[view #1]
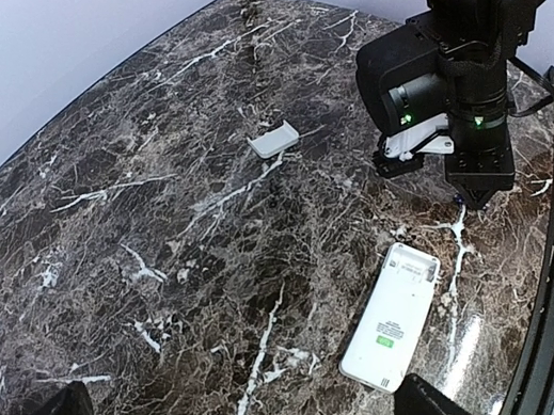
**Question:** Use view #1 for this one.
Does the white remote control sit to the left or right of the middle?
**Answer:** right

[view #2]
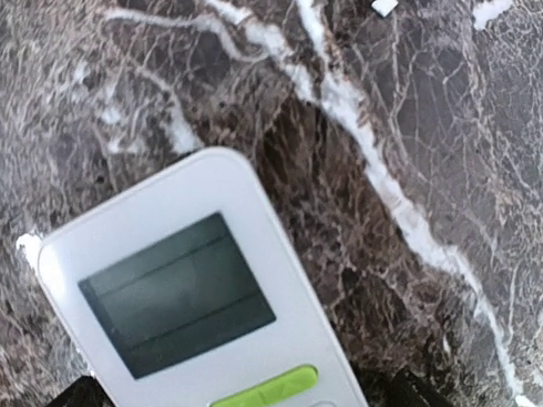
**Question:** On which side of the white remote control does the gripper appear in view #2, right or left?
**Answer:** right

